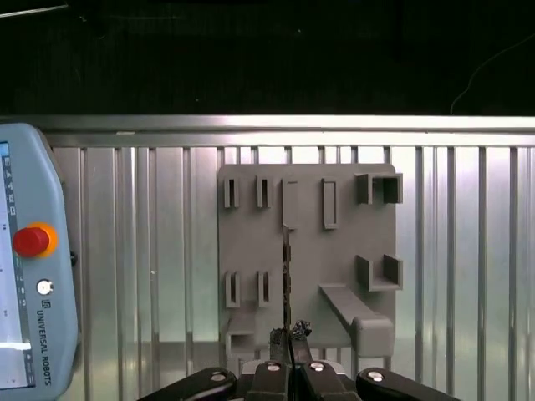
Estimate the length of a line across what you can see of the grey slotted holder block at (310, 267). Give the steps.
Physical size ≈ 21.4 cm
Opposite edges: (309, 165), (311, 346)
Apparent size = sqrt((311 - 309)^2 + (346 - 165)^2) = 181 px
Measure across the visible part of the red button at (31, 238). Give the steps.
Physical size ≈ 2.9 cm
Opposite edges: (31, 227), (31, 256)
Apparent size = 256 - 227 = 29 px
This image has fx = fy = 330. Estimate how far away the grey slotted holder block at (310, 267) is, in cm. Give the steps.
Distance = focal length * physical size / apparent size = 330 * 21.4 / 181 = 39.0 cm
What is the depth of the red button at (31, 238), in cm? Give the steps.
Distance = focal length * physical size / apparent size = 330 * 2.9 / 29 = 33.0 cm
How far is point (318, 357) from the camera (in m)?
0.399
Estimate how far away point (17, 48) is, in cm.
114.3
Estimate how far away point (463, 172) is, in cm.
40.0
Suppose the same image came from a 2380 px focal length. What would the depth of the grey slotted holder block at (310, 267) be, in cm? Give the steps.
Distance = focal length * physical size / apparent size = 2380 * 21.4 / 181 = 281.4 cm
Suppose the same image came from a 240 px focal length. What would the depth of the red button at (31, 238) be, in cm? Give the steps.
Distance = focal length * physical size / apparent size = 240 * 2.9 / 29 = 24.0 cm
